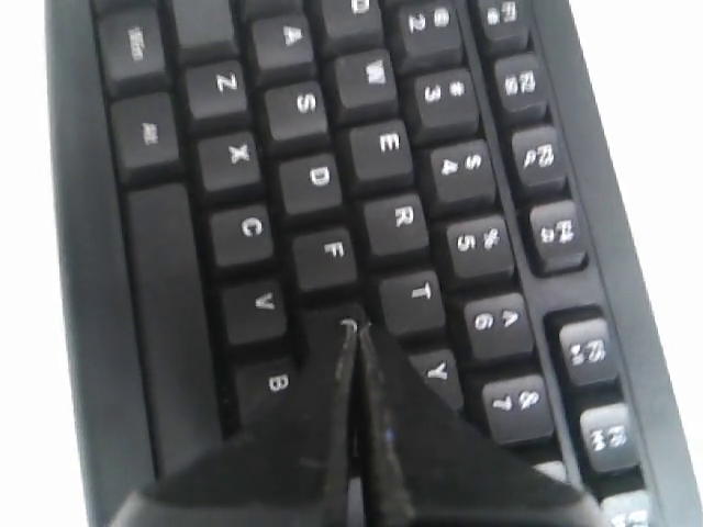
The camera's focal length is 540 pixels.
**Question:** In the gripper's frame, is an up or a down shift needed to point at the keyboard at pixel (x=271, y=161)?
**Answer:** Up

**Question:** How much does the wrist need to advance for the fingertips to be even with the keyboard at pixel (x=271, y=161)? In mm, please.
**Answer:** Approximately 36 mm

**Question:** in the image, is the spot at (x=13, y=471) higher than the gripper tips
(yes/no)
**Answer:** No

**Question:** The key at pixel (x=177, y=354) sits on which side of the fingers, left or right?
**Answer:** Left

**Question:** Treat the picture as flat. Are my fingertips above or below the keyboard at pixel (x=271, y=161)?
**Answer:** Below

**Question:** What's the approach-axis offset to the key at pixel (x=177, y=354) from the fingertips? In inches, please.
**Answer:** Approximately 0.5 in

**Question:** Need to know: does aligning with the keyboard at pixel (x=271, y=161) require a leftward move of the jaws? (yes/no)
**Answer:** Yes

